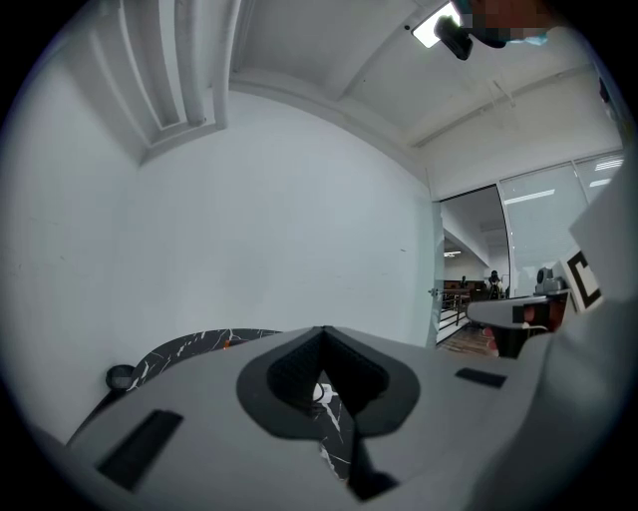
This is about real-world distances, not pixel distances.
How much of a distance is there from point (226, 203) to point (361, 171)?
1.098 m

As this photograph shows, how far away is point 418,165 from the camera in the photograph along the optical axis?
1.719 metres

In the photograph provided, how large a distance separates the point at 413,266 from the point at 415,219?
0.539 meters

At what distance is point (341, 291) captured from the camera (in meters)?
1.030

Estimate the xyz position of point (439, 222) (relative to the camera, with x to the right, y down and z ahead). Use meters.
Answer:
(1.649, -0.467, 1.713)

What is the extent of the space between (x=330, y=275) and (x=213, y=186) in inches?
36.41

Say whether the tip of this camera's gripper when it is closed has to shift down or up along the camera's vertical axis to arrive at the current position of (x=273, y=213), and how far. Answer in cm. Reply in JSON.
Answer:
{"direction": "up", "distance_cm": 31.6}

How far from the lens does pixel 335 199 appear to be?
1064 millimetres

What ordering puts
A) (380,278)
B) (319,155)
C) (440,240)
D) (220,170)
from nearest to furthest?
(220,170)
(319,155)
(380,278)
(440,240)

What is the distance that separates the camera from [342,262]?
105.0 centimetres

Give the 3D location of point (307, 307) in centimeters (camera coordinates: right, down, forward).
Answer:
(-7.1, 32.8, 91.9)

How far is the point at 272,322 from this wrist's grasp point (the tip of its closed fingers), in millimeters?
837

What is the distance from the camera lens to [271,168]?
0.879 meters

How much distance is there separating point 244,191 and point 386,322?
1.481 metres

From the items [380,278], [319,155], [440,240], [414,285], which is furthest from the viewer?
[440,240]

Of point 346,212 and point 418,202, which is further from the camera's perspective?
point 418,202

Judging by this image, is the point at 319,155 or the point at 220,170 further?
the point at 319,155

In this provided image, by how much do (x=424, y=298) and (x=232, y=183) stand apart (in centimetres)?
207.2

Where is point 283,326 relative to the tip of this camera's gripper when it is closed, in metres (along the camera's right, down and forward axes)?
(-0.220, 0.374, 0.735)

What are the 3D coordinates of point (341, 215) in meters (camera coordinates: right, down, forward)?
(0.166, -0.302, 1.075)

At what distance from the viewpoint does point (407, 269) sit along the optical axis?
4.439 ft

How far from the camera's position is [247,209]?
2.667 feet

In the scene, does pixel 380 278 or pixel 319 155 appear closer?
pixel 319 155

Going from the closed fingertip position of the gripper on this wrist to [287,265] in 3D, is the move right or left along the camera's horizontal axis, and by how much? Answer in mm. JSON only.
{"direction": "left", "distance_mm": 196}

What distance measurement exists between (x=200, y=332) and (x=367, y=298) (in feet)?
3.594

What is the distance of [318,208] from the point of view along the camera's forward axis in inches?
39.46

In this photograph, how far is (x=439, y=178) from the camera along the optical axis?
5.637 ft
